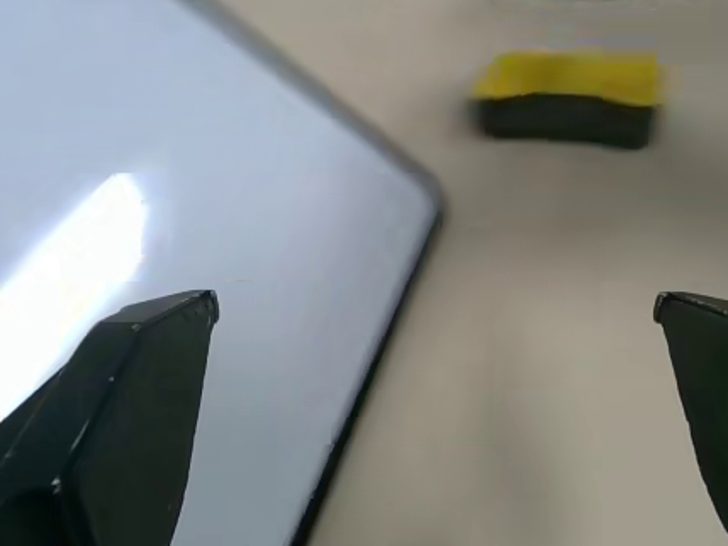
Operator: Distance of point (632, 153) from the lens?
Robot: 25.7 cm, roughly.
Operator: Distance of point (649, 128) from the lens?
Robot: 25.8 cm, roughly.
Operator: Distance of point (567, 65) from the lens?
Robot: 27.8 cm, roughly.
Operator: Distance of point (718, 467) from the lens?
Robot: 8.5 cm, roughly.
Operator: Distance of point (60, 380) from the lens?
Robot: 6.8 cm, roughly.
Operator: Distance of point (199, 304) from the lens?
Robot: 9.5 cm, roughly.
